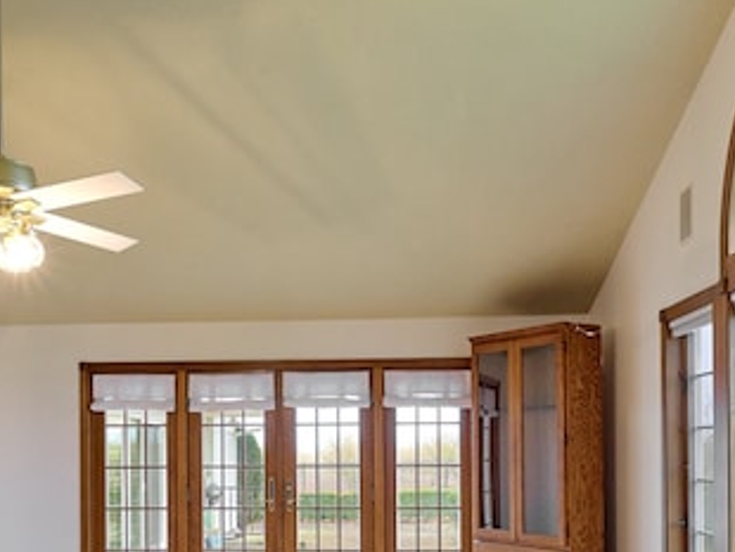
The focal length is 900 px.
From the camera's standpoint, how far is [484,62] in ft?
15.1

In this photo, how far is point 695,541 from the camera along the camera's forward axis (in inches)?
190

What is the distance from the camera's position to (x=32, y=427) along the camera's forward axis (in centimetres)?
699

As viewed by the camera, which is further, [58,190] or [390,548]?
[390,548]

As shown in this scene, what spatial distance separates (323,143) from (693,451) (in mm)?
2663

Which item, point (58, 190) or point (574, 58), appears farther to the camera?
point (574, 58)

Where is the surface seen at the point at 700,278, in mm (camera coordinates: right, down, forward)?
(1659, 21, 4548)

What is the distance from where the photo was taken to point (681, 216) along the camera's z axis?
16.0 feet

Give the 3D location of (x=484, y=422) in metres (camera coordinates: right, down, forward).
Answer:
(0.85, 1.08, 6.52)

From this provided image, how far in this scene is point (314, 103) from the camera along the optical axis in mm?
4864

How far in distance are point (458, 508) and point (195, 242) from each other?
111 inches

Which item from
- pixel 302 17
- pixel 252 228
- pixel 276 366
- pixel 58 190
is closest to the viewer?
pixel 58 190

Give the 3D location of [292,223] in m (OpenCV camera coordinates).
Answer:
(-0.48, -0.32, 5.83)

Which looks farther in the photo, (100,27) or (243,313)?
(243,313)

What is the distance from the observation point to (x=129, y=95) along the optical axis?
482 centimetres

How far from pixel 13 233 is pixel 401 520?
4.44 meters

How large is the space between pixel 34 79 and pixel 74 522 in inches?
144

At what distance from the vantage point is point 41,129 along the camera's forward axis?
4994 mm

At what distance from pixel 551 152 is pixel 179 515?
3.92m

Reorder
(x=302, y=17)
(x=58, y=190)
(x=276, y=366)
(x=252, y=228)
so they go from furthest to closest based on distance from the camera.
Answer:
(x=276, y=366) → (x=252, y=228) → (x=302, y=17) → (x=58, y=190)

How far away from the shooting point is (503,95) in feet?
15.8

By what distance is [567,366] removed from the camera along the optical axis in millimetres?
5972

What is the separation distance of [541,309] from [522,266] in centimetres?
67
